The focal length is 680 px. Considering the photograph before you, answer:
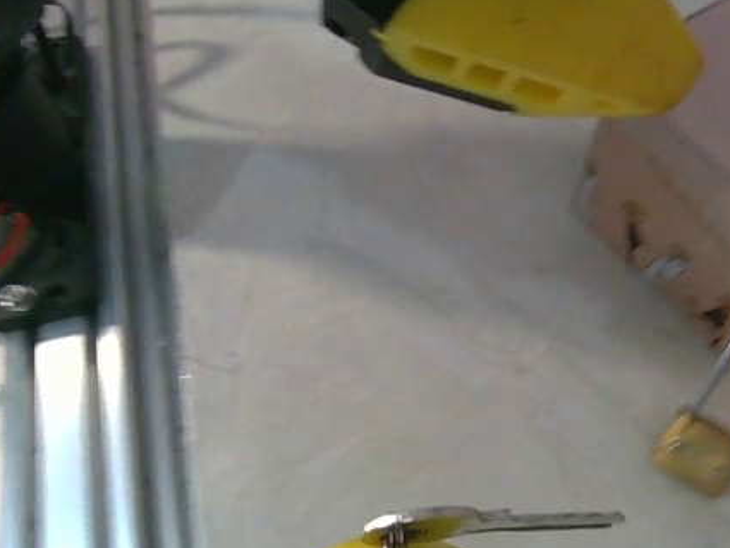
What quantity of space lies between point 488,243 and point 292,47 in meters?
0.184

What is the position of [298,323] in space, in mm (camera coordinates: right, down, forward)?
(-32, 24, 322)

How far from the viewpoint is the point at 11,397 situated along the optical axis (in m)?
0.314

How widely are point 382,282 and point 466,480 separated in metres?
0.104

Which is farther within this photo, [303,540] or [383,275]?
[383,275]

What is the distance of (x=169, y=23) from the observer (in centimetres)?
44.7

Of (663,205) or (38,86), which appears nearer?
(663,205)

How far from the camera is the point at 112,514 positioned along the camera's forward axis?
0.919 feet

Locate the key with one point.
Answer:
[512,519]

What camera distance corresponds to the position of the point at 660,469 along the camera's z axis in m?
0.271

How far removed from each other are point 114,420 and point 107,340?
1.66 inches

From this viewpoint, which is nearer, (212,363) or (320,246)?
(212,363)

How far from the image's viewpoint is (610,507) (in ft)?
0.869

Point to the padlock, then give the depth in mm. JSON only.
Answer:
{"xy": [701, 449], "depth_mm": 254}

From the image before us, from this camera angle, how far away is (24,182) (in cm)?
34.7

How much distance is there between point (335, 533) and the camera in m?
0.268

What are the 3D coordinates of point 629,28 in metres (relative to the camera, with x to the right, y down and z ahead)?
(0.054, -0.050, 0.139)

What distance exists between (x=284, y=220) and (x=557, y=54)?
23.2 centimetres

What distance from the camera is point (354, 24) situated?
14.5cm
